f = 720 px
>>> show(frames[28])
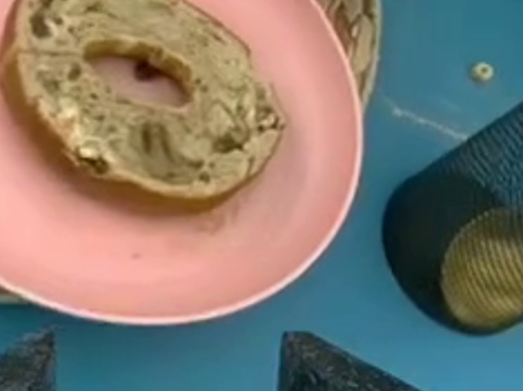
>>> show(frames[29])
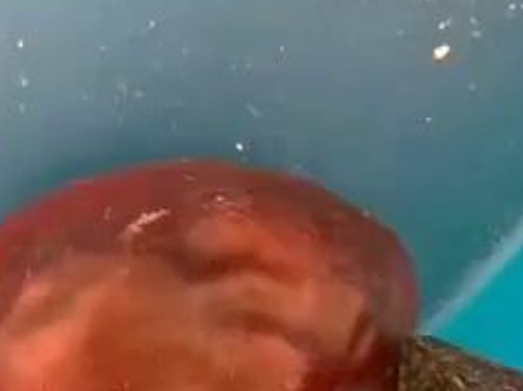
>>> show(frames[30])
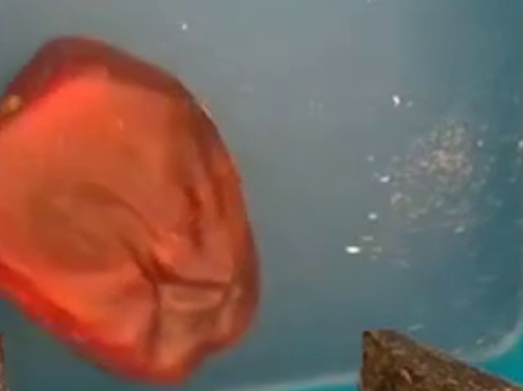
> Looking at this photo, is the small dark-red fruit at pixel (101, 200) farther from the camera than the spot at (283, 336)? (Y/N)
N
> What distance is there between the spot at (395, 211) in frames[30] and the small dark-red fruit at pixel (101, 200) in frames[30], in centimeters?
Close to 10.2 cm.
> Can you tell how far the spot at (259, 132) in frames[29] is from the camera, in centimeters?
The spot at (259, 132) in frames[29] sits about 13.8 cm away.
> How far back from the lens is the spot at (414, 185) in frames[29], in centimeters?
Close to 14.8 cm.
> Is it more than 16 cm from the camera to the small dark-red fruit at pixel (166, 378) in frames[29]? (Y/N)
N
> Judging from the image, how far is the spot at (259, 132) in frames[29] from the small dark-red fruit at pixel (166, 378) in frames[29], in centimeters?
They're about 6.1 cm apart.
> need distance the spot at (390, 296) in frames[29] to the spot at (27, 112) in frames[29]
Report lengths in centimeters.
~7.0 cm
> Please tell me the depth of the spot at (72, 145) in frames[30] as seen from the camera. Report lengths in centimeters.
Its depth is about 13.0 cm.
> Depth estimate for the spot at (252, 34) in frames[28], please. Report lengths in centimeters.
It's about 32.2 cm away.
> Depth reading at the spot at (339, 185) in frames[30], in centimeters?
Estimated at 20.3 cm.
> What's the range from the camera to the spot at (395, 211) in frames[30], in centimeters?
The depth is 21.0 cm.
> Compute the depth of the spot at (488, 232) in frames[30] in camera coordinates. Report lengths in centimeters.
About 22.0 cm from the camera.
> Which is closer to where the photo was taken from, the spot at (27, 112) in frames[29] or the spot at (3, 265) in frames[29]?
Going with the spot at (3, 265) in frames[29].
